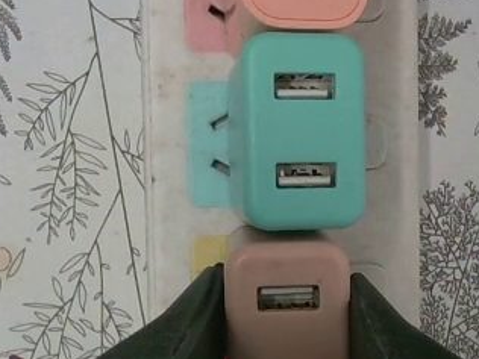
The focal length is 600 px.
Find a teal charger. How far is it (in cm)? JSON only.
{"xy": [296, 103], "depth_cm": 11.9}
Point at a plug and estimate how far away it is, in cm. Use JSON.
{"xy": [285, 282], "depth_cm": 12.2}
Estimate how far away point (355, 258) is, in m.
0.170
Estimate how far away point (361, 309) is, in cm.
11.6
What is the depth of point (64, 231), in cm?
18.6
